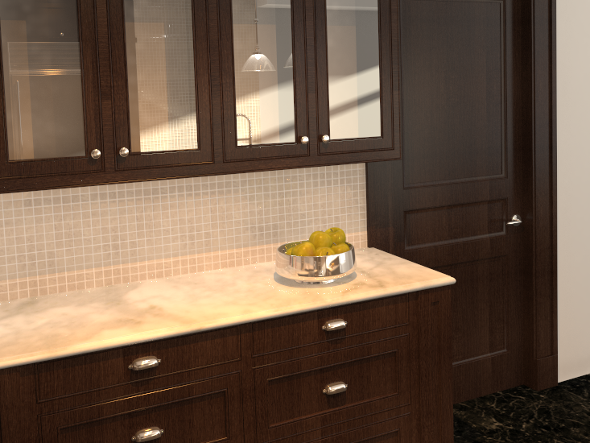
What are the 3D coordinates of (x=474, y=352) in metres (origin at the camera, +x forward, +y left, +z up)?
(3.78, -0.94, -0.68)

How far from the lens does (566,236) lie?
12.5ft

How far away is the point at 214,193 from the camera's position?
296cm

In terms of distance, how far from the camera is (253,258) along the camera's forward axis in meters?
3.08

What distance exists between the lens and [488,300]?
3.77 m

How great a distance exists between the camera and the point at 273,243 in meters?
3.10

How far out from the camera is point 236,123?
8.64 ft

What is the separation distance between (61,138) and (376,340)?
1317 mm

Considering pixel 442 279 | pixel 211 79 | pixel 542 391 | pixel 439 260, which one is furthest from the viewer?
pixel 542 391

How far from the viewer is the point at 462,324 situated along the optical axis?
12.2 ft

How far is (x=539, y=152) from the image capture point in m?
3.64

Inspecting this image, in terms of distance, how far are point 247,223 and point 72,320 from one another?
0.86 meters

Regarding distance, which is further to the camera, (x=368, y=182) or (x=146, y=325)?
(x=368, y=182)

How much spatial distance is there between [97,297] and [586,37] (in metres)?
2.79

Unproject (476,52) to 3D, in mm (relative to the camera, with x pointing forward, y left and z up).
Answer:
(3505, -926, 855)

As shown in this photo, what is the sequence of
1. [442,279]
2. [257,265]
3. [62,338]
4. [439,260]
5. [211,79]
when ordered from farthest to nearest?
[439,260], [257,265], [442,279], [211,79], [62,338]

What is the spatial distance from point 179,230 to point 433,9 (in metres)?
1.62

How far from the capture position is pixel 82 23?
2.36 meters

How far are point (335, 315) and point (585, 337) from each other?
2066mm

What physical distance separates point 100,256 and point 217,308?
23.8 inches

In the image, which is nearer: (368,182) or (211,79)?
(211,79)

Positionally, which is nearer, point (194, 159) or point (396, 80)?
point (194, 159)

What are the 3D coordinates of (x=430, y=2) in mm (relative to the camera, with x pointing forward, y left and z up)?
(3347, -659, 1067)
